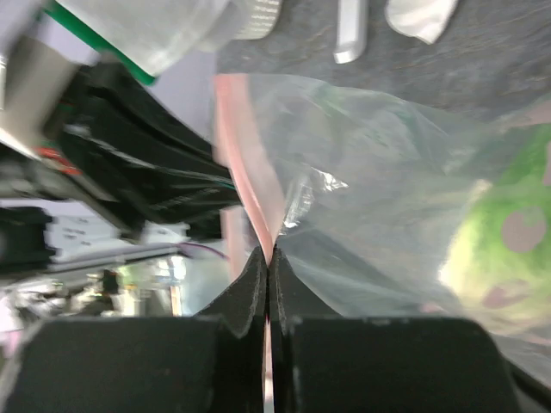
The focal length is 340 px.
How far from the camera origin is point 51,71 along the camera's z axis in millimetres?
162

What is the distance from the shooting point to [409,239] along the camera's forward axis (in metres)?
0.388

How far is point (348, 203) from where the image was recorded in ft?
1.411

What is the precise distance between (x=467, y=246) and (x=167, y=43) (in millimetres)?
350

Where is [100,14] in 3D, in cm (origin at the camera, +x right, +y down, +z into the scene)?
(-14.6, -16.3, 28.1)

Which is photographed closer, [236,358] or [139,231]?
[236,358]

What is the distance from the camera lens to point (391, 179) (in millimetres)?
401

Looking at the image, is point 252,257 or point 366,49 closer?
point 252,257

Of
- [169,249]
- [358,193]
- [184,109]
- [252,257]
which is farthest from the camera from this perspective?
[169,249]

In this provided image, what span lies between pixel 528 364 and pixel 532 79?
0.261m

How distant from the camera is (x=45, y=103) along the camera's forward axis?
160 mm

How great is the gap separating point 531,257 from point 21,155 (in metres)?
0.396

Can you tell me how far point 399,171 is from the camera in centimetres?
39.4

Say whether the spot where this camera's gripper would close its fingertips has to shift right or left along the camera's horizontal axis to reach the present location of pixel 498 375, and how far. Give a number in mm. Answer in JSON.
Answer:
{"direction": "right", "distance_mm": 23}

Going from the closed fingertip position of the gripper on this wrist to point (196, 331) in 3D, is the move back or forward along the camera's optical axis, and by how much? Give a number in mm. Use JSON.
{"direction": "back", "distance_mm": 115}

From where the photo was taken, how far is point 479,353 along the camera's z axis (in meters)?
0.032

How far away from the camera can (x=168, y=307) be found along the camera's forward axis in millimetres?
1127

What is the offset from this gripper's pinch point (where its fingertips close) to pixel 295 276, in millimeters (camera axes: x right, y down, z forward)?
(9, 1, -42)

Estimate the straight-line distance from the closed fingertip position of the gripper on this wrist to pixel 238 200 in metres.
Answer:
0.085

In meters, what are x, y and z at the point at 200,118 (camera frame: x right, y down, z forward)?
(-0.186, -0.225, 0.851)

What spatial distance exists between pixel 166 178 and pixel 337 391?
194 mm

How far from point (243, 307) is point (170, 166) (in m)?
0.129

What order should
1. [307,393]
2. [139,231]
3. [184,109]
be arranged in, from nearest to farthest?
[307,393], [139,231], [184,109]

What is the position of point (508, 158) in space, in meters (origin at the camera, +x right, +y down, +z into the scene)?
(0.218, -0.045, 0.310)

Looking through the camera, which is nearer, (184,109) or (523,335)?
(523,335)

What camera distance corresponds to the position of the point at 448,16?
1.102 feet

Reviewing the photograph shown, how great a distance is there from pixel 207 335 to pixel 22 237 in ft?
1.751
